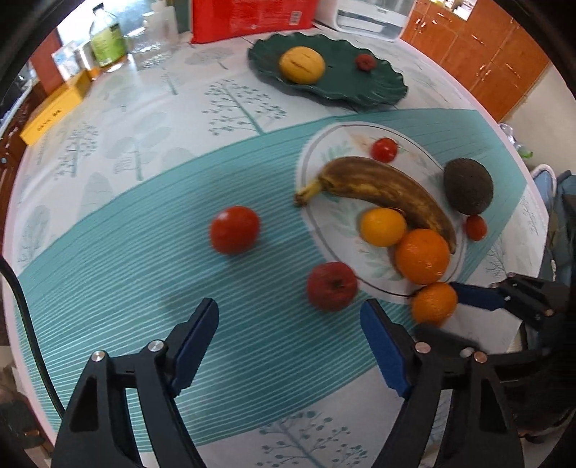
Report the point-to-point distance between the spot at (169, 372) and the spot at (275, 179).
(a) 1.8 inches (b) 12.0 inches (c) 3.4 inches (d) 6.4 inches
d
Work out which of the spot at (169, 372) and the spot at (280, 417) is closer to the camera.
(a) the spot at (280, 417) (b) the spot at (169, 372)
b
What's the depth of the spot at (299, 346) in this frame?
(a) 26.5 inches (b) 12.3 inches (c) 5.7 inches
c
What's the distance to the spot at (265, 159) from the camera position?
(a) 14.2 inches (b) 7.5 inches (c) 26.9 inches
b
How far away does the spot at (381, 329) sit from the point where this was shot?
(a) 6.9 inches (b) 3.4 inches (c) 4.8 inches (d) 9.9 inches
b
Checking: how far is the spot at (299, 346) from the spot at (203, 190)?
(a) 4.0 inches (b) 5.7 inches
b
